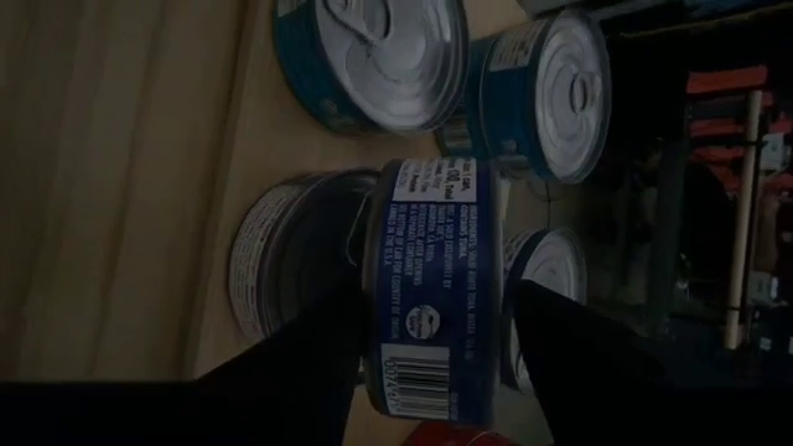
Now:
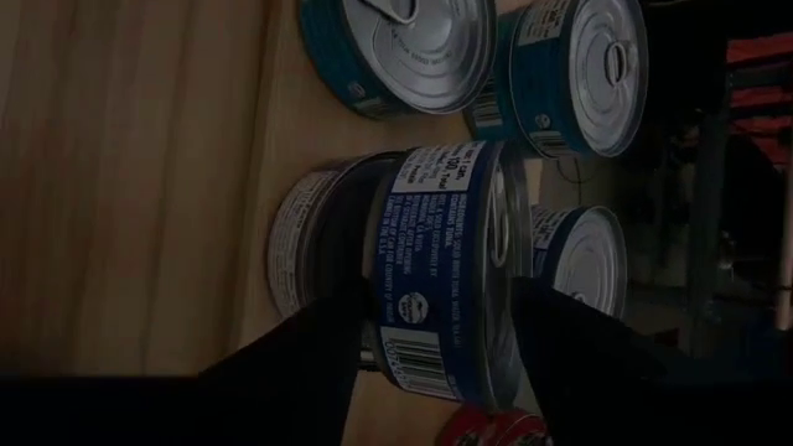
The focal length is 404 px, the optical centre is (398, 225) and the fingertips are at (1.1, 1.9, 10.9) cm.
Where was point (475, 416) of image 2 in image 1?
[434, 435]
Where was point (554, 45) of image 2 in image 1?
[522, 73]
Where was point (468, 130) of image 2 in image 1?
[440, 151]
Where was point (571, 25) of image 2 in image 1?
[540, 55]
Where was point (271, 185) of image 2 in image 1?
[236, 197]
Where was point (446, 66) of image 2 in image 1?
[419, 87]
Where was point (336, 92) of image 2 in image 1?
[308, 108]
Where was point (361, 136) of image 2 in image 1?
[331, 153]
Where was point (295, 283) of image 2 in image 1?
[256, 297]
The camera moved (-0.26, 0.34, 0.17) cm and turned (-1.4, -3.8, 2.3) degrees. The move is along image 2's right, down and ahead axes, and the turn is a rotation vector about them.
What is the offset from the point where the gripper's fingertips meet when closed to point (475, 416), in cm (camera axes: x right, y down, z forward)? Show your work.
In image 1: (434, 435)
Lens distortion: small
Without the rotation = (434, 435) rotated by (1.4, 3.8, -2.3) degrees = (469, 422)
Parallax in x = 469 - 475 = -6 px, too small to triangulate
Estimated depth: about 22.8 cm
Right of the camera = (x - centre x) * depth / focal length = (475 - 398) * 22.8 / 404 = 4.3 cm
Down from the camera = (y - centre y) * depth / focal length = (416 - 225) * 22.8 / 404 = 10.8 cm
From the fingertips = (right, down, depth) - fingertips = (4.3, 10.8, 22.8) - (1.1, 1.9, 10.9) = (3.2, 8.9, 11.9) cm
Between the fingers? no
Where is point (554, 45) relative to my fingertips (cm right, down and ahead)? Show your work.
In image 1: (522, 73)
Lens distortion: small
Without the rotation = (522, 73) rotated by (1.4, 3.8, -2.3) degrees = (547, 52)
Parallax in x = 547 - 554 = -7 px, too small to triangulate
Estimated depth: about 18.5 cm
Right of the camera = (x - centre x) * depth / focal length = (554 - 398) * 18.5 / 404 = 7.1 cm
Down from the camera = (y - centre y) * depth / focal length = (45 - 225) * 18.5 / 404 = -8.2 cm
From the fingertips = (right, down, depth) - fingertips = (7.1, -8.2, 18.5) - (1.1, 1.9, 10.9) = (6.0, -10.1, 7.6) cm
Between the fingers? no
